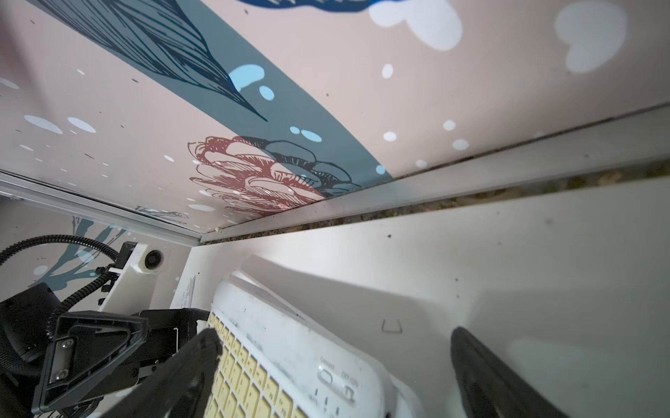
* **point <442, 28> camera depth:** 10.3 cm.
* **nearer the camera, point <419, 71> or point <315, 183>:** Point <419, 71>.
* **closer: point <139, 90> or point <575, 341>:** Point <575, 341>.
* **distance from camera to point <328, 382>:** 11.5 cm.
* **depth at point <596, 37>:** 9.1 cm.
